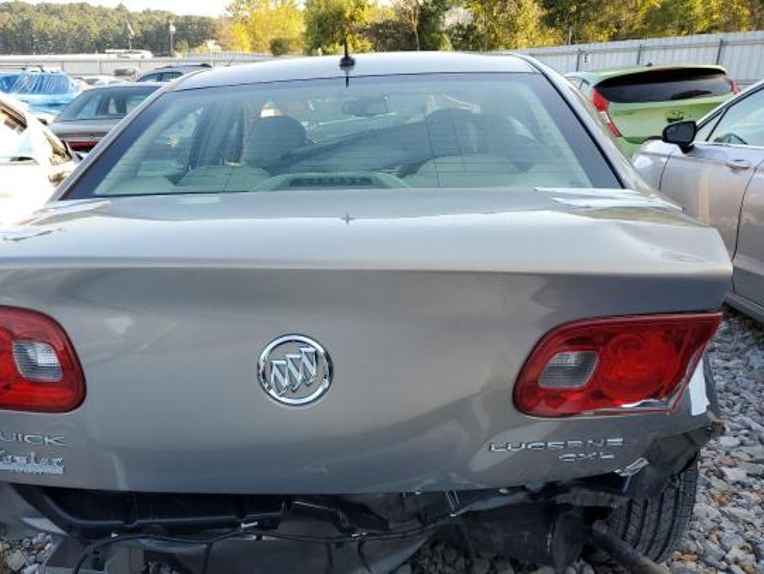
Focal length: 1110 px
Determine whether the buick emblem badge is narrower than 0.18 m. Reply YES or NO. YES
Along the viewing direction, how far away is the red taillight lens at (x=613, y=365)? The distance between the lens and the red taillight lens at (x=613, y=365) is 2.04 m.
